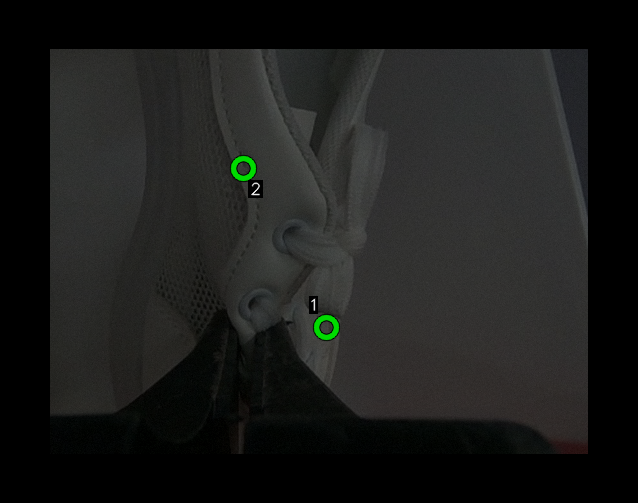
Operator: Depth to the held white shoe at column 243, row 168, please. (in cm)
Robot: around 11.6 centimeters
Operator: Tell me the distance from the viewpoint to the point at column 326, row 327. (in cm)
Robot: around 13.3 centimeters
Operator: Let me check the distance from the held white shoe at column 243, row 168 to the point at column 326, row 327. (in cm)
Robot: around 4.7 centimeters
